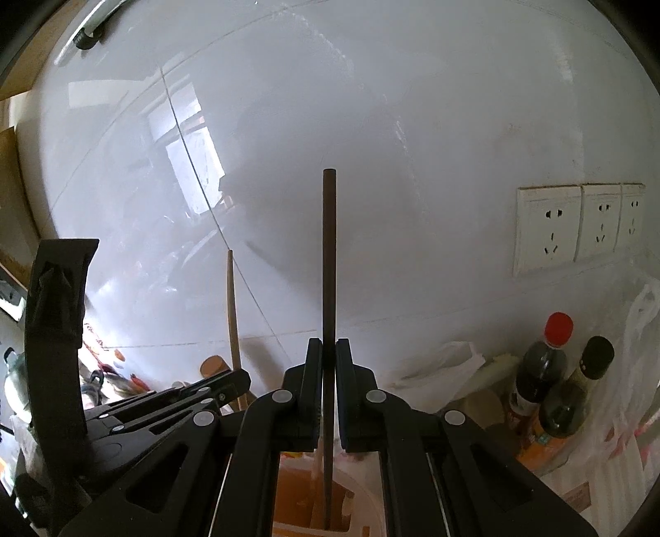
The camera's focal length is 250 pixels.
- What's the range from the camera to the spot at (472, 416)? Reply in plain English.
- It's about 237 millimeters away.
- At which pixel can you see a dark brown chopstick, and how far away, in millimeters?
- (330, 256), 105 millimeters
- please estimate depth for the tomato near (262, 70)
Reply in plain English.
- There isn't a tomato in this view.
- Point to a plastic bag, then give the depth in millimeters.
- (441, 367), 259 millimeters
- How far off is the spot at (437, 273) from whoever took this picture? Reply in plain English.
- 218 millimeters from the camera.
